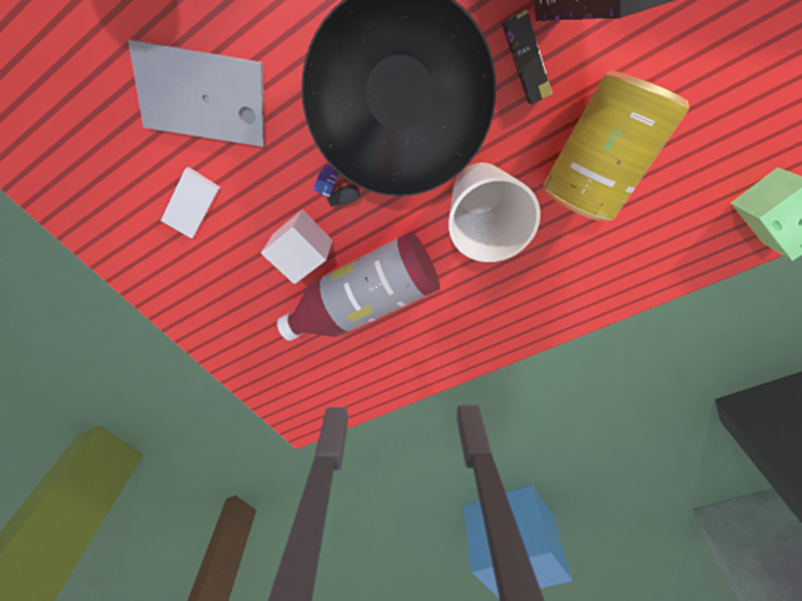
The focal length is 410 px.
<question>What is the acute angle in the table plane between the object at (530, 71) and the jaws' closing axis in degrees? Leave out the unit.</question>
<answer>63</answer>
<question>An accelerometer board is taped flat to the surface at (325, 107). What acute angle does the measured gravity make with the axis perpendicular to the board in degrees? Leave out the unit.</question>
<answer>48</answer>
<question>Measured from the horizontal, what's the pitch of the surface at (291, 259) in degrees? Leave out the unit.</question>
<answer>0</answer>
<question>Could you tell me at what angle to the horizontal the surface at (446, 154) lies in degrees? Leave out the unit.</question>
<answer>48</answer>
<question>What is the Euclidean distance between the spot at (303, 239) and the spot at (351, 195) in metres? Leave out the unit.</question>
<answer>0.066</answer>
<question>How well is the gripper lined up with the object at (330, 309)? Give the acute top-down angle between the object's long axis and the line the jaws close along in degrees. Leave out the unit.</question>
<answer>29</answer>
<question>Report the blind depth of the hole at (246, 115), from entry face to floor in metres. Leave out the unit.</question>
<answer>0.007</answer>
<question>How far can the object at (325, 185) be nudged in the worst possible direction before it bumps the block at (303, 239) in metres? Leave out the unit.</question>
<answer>0.045</answer>
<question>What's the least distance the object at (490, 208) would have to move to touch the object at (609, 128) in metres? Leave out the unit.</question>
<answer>0.024</answer>
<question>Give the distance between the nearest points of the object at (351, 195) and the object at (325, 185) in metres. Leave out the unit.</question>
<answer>0.006</answer>
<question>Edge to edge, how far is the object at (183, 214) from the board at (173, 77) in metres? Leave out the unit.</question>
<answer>0.035</answer>
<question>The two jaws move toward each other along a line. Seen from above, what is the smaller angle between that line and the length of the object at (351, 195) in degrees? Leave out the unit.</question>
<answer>14</answer>
